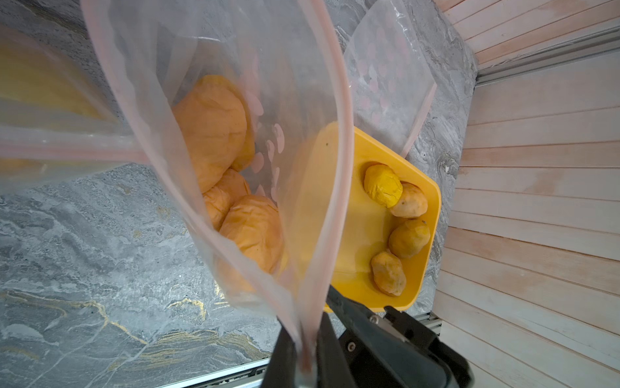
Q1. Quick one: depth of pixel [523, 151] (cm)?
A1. It's roughly 59.6cm from the lens.

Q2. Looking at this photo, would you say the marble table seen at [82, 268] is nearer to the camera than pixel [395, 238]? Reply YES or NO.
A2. YES.

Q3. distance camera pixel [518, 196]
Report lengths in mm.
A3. Looks like 592mm.

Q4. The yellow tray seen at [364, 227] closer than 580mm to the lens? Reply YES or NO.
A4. YES.

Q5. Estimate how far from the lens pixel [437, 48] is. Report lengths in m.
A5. Its depth is about 0.518m.

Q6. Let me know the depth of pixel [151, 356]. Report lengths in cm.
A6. Pixel [151, 356] sits about 25.9cm away.

